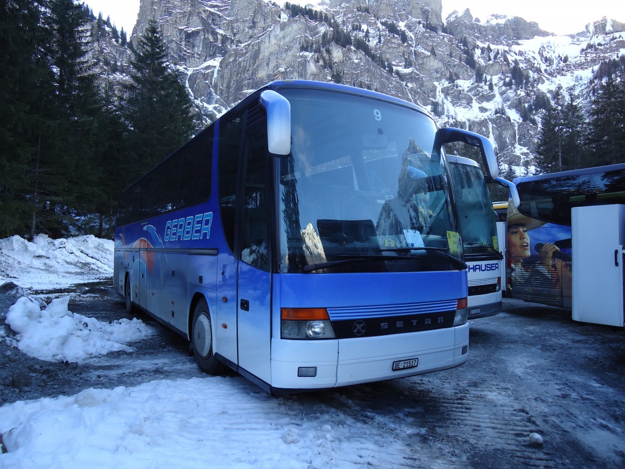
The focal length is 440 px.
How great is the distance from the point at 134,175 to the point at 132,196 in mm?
23536

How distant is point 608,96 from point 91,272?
46.6m

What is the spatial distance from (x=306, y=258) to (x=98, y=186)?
28385mm

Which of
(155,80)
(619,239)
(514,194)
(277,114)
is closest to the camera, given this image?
(277,114)

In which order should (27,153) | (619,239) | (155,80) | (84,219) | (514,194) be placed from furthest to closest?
(155,80) → (84,219) → (27,153) → (619,239) → (514,194)

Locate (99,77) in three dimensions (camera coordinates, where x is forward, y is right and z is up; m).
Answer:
(34.44, -16.68, 12.24)

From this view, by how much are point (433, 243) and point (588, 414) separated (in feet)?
7.93

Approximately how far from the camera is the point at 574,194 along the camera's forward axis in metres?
10.5

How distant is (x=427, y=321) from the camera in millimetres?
4242

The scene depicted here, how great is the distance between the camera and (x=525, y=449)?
145 inches

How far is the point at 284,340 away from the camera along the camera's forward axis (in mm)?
3707

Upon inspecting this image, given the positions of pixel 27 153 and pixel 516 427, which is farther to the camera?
pixel 27 153

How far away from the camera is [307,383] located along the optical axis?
3.69 metres

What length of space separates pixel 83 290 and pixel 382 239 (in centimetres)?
1299

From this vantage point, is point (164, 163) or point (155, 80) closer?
point (164, 163)

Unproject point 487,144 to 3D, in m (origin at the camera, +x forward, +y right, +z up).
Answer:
(5.18, 2.06, 1.06)

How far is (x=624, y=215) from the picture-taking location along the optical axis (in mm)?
8117

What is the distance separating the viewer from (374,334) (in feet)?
12.8

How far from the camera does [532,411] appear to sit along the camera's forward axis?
4.55 meters

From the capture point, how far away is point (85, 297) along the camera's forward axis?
12.5 metres

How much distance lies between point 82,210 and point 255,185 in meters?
26.9

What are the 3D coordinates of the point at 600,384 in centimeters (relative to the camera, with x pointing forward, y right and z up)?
(553, 362, -189)
